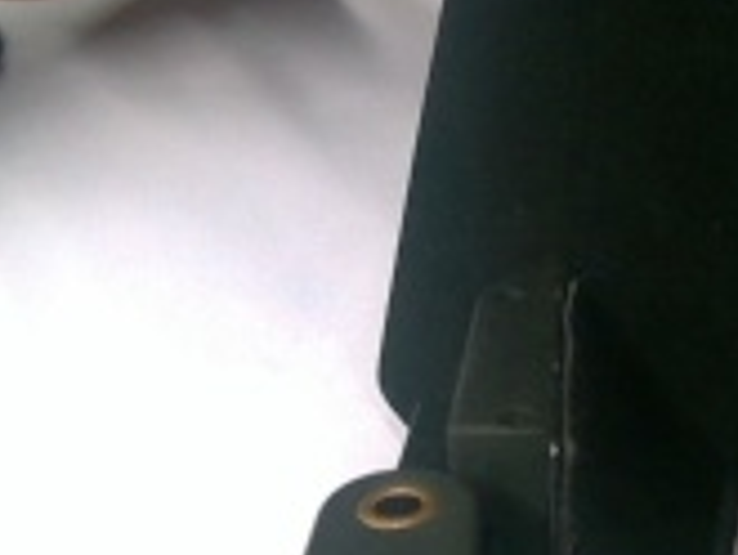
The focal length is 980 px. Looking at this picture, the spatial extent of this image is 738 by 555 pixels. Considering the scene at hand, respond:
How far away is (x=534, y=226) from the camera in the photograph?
0.108 metres

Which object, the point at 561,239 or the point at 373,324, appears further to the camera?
the point at 373,324

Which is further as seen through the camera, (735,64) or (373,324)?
(373,324)

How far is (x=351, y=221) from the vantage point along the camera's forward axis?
0.191 meters

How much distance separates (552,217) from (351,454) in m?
0.069

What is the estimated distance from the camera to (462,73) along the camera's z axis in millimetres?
121

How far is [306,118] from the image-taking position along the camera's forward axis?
0.216m

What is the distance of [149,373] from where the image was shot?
0.189 meters

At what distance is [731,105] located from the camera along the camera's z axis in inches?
3.23

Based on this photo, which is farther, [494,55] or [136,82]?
[136,82]

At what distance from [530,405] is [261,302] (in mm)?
118

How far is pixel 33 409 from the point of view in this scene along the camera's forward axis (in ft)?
0.641

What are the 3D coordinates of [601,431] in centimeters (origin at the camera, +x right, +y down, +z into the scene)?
(2.4, 1.6, 9.7)

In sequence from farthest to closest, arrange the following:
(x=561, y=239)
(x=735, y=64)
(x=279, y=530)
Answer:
(x=279, y=530)
(x=561, y=239)
(x=735, y=64)

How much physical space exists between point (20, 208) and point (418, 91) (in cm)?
9.4

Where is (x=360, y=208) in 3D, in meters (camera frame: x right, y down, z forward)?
(-0.001, -0.013, 0.192)

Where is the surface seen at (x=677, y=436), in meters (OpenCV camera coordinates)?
(0.029, 0.015, 0.089)

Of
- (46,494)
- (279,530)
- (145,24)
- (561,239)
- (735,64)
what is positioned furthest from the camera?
(145,24)

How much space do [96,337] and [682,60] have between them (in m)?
0.142

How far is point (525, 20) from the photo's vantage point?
106mm

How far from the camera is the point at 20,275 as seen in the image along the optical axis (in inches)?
8.73

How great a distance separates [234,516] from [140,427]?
1.17 inches

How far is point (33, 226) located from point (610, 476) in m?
0.166
